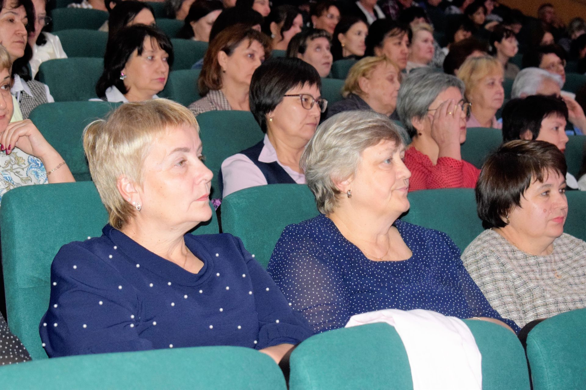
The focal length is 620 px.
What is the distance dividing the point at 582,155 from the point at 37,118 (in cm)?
269

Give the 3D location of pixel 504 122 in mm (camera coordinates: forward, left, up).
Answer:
(3002, -1031, 354)

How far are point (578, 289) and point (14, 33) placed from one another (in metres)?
2.56

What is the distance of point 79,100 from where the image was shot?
10.3 feet

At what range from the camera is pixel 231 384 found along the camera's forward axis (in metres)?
0.91

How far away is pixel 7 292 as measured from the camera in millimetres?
1444

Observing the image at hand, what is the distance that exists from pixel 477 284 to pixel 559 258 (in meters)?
0.42

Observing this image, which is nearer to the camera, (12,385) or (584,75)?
(12,385)

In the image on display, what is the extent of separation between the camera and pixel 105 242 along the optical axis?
143 cm

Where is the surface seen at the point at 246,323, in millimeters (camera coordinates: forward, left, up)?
(1478, 111, -307)

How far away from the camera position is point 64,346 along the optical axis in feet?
4.01

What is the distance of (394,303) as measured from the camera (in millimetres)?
1658

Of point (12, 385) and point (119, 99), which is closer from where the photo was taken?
point (12, 385)

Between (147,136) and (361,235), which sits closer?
(147,136)

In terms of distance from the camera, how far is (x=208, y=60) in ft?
10.7

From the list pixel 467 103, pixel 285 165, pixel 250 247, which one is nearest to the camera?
pixel 250 247

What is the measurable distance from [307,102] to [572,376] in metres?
1.61

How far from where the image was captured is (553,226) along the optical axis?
2.07 metres

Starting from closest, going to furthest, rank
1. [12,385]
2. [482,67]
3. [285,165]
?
[12,385] → [285,165] → [482,67]

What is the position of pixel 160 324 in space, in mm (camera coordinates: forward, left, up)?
(1361, 293, -286)

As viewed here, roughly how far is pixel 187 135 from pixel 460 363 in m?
0.81

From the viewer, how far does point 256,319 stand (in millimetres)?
1500

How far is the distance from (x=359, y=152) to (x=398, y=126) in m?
0.21
